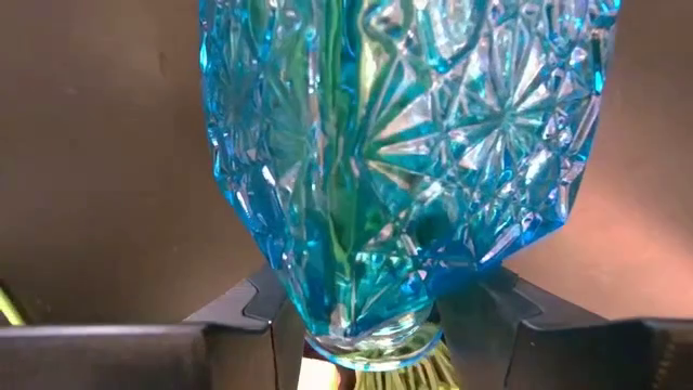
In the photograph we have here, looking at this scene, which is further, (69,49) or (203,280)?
(203,280)

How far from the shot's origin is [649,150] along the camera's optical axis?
0.125 m

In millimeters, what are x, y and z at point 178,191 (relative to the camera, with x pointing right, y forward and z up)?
(-65, 138, 0)

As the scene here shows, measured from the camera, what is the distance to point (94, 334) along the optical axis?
0.108 ft

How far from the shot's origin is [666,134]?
12.2cm

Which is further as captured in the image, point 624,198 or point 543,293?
point 624,198

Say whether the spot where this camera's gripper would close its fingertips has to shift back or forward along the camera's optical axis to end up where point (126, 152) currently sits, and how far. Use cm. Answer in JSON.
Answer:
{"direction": "forward", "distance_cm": 2.1}

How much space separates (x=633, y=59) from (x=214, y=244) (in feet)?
0.542

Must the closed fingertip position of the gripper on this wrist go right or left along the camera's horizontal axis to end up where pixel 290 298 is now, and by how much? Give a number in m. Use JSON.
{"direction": "left", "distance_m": 0.021}

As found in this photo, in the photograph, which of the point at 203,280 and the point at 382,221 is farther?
the point at 203,280

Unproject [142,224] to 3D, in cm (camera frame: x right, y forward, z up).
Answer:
(-8.4, 14.6, -1.4)

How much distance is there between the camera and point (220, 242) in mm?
149

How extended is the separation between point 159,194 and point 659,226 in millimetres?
200

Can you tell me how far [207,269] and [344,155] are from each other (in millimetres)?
123

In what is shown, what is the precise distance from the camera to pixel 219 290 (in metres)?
0.163

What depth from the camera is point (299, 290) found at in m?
0.066

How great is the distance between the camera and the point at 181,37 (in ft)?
0.362

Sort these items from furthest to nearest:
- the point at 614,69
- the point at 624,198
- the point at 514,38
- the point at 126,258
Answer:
the point at 126,258, the point at 624,198, the point at 614,69, the point at 514,38

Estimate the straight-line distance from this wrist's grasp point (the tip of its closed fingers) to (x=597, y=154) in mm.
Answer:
89

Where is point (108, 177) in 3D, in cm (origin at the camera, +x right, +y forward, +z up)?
(-9.1, 13.5, 0.6)

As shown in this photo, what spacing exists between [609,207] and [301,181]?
134mm

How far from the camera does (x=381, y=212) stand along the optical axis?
6.1 cm

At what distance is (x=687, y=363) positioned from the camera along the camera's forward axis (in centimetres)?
3.5

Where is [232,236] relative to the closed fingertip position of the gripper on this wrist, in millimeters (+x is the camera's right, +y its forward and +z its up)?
(-57, 38, 0)

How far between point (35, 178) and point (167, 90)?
70 mm

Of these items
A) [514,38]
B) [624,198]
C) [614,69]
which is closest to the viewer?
[514,38]

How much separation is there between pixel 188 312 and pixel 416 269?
0.475 feet
